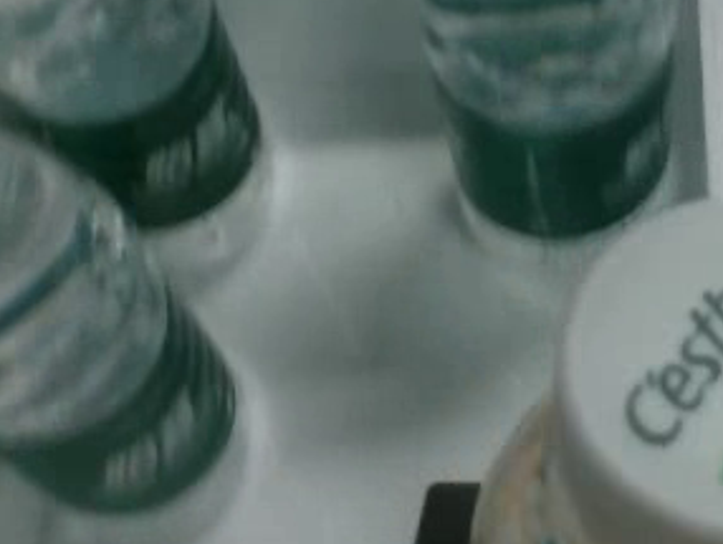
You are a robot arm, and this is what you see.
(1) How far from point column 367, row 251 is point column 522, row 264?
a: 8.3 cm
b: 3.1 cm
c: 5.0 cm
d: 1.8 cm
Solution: c
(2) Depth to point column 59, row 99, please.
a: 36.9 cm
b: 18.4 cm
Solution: a
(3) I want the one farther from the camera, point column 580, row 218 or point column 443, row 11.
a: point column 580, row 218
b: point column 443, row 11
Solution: a
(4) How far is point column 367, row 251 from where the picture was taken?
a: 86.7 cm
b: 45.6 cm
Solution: b
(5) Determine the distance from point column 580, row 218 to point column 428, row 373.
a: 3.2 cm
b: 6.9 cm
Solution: b
